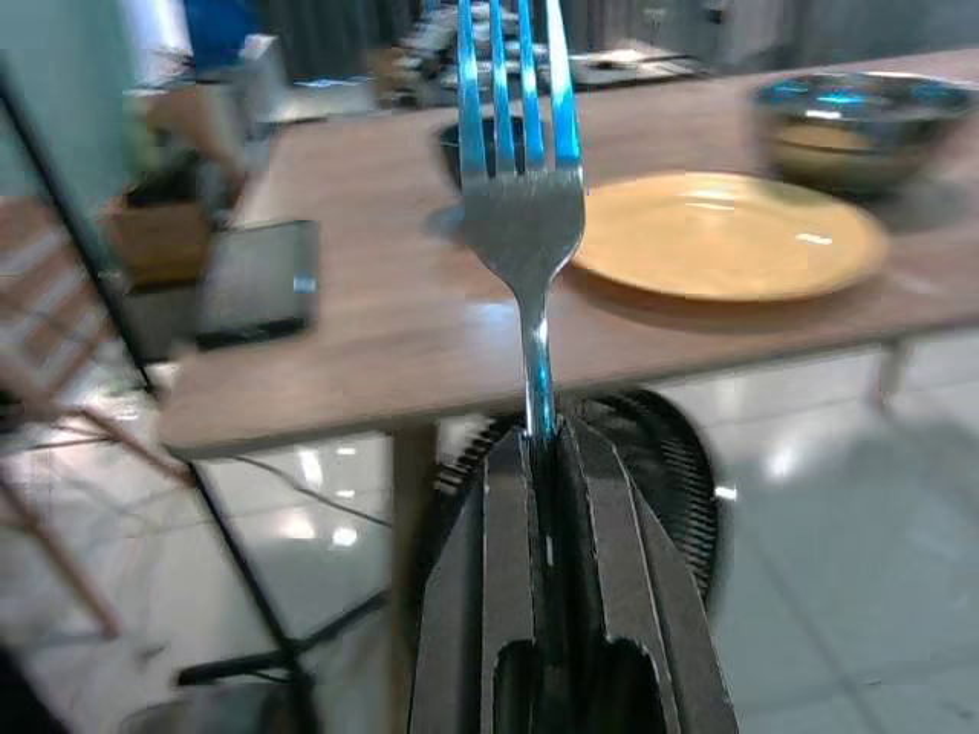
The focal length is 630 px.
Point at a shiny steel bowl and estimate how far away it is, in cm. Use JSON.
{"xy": [848, 133], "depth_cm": 46.5}
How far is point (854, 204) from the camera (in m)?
0.482
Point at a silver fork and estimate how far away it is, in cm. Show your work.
Pixel: (525, 217)
Edge pixels: (464, 235), (583, 229)
Apparent span = sqrt((583 - 464)**2 + (235 - 229)**2) = 119 px
Real span ~ 2.3 cm
Depth = focal length * real span / apparent span = 630 * 2.3 / 119 = 12.2 cm
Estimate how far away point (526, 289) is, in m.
0.118
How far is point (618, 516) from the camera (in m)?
0.077
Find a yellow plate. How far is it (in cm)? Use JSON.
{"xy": [692, 236], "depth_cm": 43.2}
